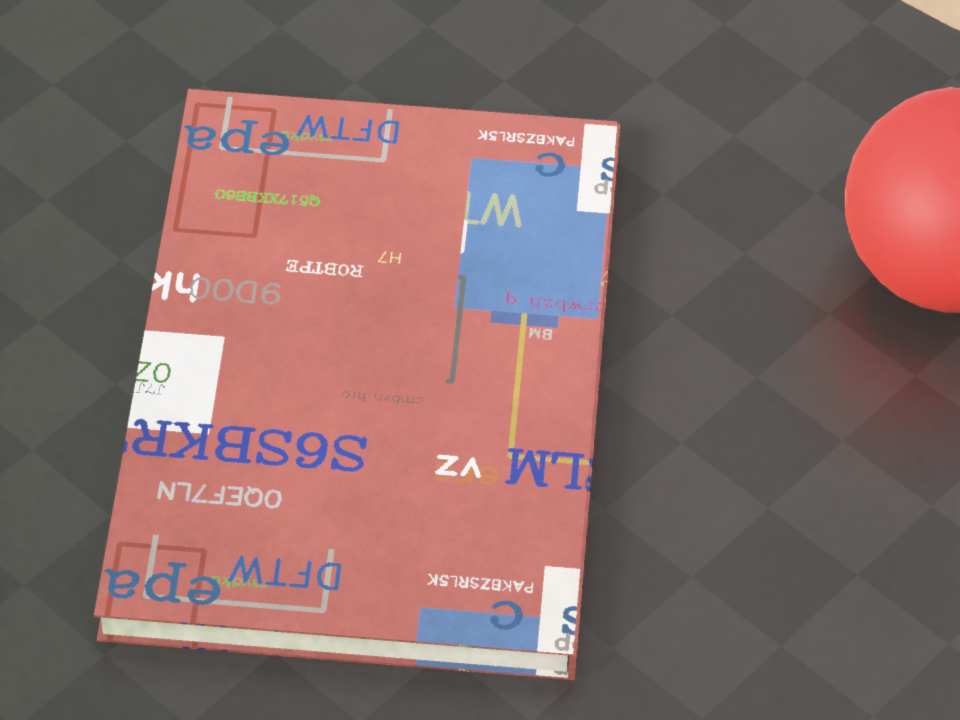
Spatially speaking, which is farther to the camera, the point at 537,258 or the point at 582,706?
the point at 537,258

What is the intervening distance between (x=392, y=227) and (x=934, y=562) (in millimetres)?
197

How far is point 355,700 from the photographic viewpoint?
3.418ft

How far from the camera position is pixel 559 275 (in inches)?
44.10

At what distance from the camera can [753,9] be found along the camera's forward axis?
1207 millimetres

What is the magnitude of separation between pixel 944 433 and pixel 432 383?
155 mm

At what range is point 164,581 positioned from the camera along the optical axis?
1049mm

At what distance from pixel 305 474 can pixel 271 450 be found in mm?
13

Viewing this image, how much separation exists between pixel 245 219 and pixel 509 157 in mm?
86

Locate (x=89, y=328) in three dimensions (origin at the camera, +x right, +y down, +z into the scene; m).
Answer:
(-0.120, -0.010, 1.122)

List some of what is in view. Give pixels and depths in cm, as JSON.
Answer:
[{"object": "book", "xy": [367, 388], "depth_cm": 109.3}]

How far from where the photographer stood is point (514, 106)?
3.871 feet

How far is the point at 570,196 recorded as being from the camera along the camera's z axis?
113.9 cm

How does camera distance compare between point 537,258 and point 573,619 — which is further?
point 537,258

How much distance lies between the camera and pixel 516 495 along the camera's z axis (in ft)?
3.510

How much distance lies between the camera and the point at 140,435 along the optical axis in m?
1.081

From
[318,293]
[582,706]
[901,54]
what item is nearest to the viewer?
[582,706]

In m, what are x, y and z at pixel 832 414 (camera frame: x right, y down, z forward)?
(0.106, 0.016, 1.107)
